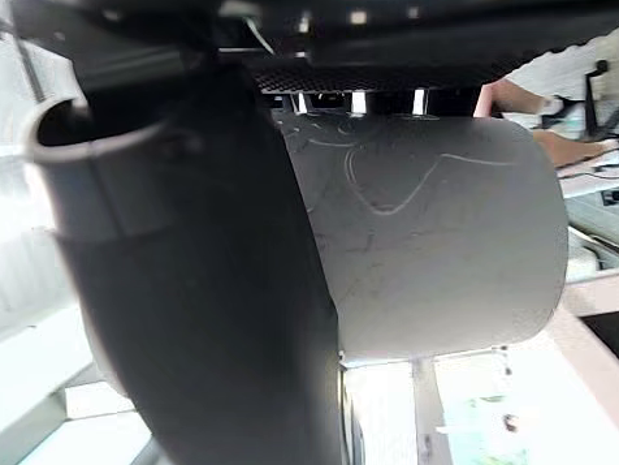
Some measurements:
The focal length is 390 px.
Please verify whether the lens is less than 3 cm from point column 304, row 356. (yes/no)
no
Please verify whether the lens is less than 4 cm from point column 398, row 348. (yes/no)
no
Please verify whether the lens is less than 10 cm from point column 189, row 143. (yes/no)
yes
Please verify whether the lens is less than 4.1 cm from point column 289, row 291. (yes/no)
no
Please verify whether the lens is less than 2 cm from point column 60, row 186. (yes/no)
no
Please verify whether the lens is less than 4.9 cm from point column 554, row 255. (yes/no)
no
